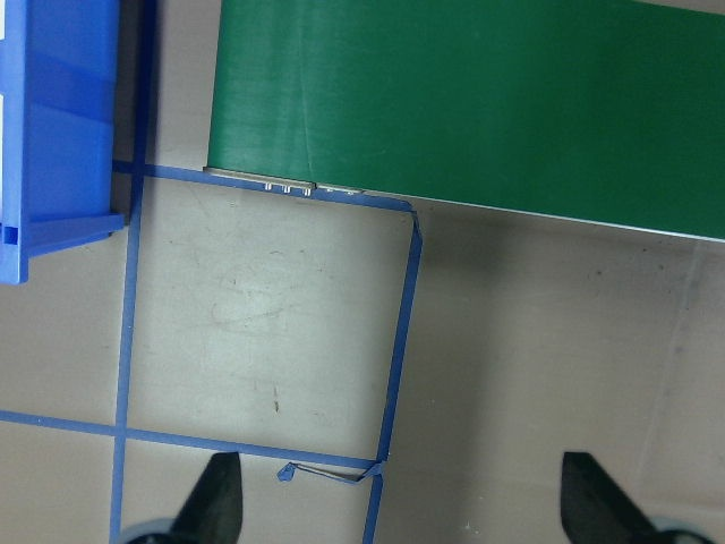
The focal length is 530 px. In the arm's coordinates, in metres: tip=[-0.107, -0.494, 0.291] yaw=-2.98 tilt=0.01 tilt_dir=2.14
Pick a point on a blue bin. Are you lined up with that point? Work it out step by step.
Blue bin: pixel (59, 44)
Spot straight below the gripper: (380, 297)
Offset right in the image ~ -0.207 m
Offset up in the image ~ 0.187 m
Image right, in the arm's axes = (cos(yaw), sin(yaw)) = (cos(-2.98), sin(-2.98)) = (-0.987, -0.161)
Image up, in the arm's axes = (-sin(yaw), cos(yaw)) = (0.161, -0.987)
Move = offset right * image right + offset up * image up = -0.207 * (-0.987, -0.161) + 0.187 * (0.161, -0.987) = (0.234, -0.151) m
Target = tip + move = (-0.107, -0.494) + (0.234, -0.151) = (0.127, -0.645) m
Length of the move = sqrt(0.234**2 + (-0.151)**2) = 0.278 m
Lined up (within 0.02 m)? 0.278 >= 0.02, so no
